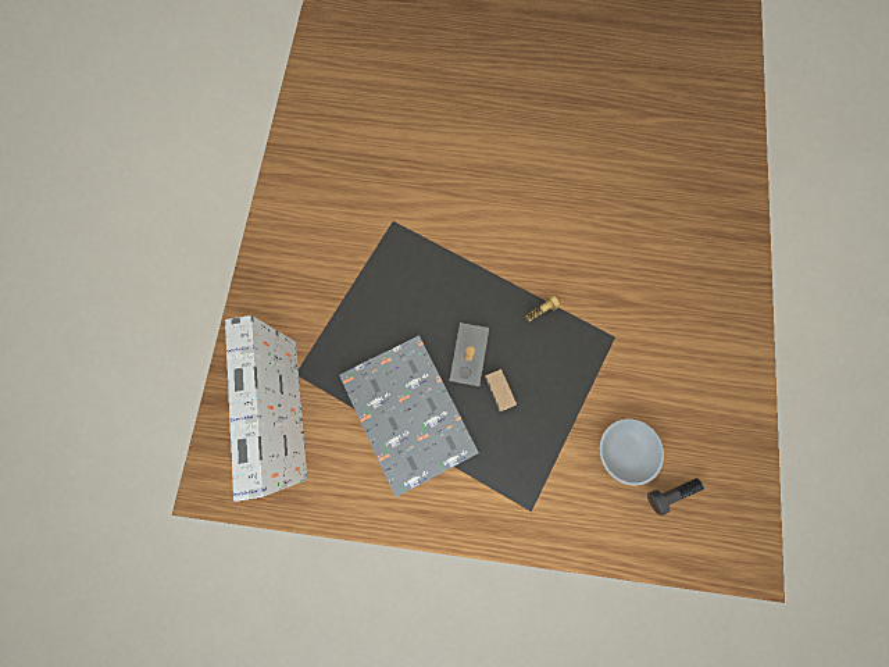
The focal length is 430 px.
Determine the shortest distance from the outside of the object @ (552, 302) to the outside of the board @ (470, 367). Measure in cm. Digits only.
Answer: 5.4
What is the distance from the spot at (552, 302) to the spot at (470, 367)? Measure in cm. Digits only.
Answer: 14.9
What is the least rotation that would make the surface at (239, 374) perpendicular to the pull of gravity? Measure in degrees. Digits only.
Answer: 0
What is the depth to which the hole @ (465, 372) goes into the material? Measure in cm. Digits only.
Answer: 0.6
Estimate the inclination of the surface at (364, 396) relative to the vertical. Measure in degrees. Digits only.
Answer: 90
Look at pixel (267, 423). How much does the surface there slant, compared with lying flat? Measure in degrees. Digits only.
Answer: 90
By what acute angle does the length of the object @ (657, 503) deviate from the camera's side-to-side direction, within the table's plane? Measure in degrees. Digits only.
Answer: 22
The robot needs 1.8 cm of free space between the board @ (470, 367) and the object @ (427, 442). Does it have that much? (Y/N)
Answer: N
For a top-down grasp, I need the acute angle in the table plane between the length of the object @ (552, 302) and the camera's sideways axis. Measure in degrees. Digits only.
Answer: 33
